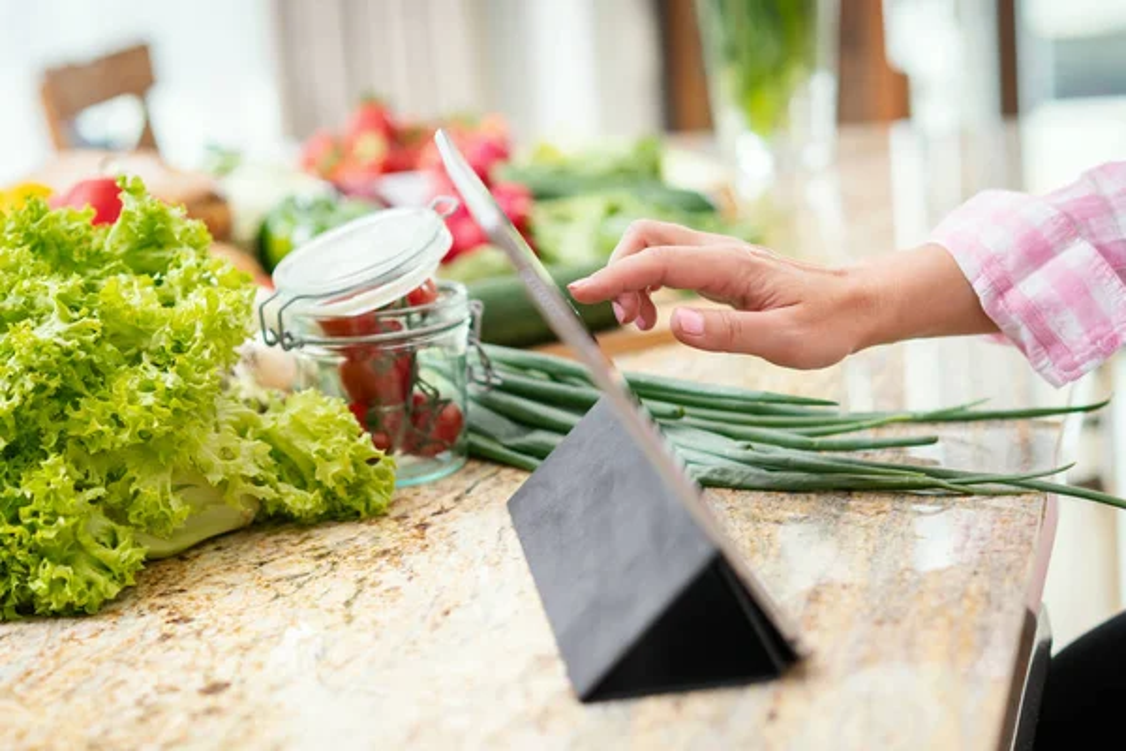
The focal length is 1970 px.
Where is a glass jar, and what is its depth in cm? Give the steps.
Location: (383, 335)
Endpoints: (342, 226), (440, 474)
Apparent span = √((440 - 342)² + (474 - 226)²) = 267 px
Physical span ≈ 13.1 cm
Depth = focal length · physical span / apparent span = 1970 · 13.1 / 267 = 96.7 cm
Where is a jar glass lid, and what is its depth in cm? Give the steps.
Location: (357, 267)
Endpoints: (259, 316), (456, 203)
Apparent span = √((456 - 259)² + (316 - 203)²) = 227 px
Physical span ≈ 11.0 cm
Depth = focal length · physical span / apparent span = 1970 · 11.0 / 227 = 95.5 cm
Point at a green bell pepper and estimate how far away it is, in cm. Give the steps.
Location: (304, 222)
Endpoints: (259, 243), (370, 201)
Apparent span = √((370 - 259)² + (243 - 201)²) = 119 px
Physical span ≈ 8.4 cm
Depth = focal length · physical span / apparent span = 1970 · 8.4 / 119 = 139.1 cm
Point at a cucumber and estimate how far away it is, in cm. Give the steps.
Location: (610, 183)
Endpoints: (505, 175), (714, 203)
Apparent span = √((714 - 505)² + (203 - 175)²) = 211 px
Physical span ≈ 18.9 cm
Depth = focal length · physical span / apparent span = 1970 · 18.9 / 211 = 176.5 cm
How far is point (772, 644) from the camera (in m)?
0.761
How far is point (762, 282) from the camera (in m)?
0.905
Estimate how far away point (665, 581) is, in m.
0.759
